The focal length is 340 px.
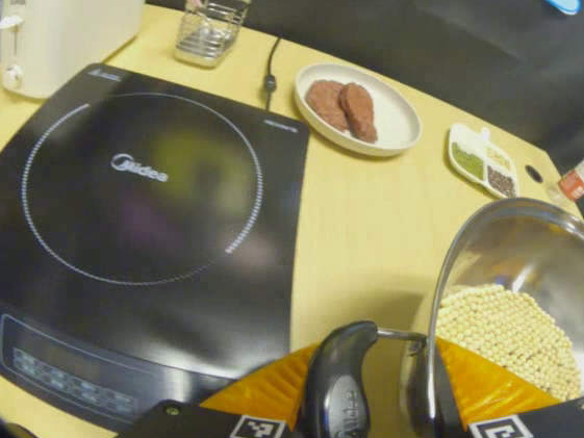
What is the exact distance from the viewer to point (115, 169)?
244mm

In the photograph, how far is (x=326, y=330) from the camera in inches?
10.34

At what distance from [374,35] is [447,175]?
0.361 meters

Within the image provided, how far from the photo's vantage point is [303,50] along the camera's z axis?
55.8 cm

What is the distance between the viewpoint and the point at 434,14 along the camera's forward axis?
0.485 meters

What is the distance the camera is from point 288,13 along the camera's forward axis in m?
0.525

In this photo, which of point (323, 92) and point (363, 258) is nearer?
point (363, 258)

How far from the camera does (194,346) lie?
7.46 inches

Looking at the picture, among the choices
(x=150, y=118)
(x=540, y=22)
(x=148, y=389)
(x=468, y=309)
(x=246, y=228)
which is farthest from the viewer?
(x=540, y=22)

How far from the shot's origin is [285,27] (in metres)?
0.553

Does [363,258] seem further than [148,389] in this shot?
Yes

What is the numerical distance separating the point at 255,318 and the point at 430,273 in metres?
0.208

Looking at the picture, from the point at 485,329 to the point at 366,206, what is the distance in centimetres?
21.3

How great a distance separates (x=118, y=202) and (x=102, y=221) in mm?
21

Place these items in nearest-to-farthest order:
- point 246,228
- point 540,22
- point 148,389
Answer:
1. point 148,389
2. point 246,228
3. point 540,22

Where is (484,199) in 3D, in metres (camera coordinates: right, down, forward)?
(0.293, -0.030, 0.448)

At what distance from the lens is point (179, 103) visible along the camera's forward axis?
0.999 feet

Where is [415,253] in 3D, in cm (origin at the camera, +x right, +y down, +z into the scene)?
(13.3, 4.5, 34.4)

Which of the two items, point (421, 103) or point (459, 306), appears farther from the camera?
point (421, 103)

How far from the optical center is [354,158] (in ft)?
1.330

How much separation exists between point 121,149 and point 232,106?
127 mm

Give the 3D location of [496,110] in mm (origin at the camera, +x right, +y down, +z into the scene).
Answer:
(478, -292, 644)

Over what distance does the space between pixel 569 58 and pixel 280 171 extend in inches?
29.25
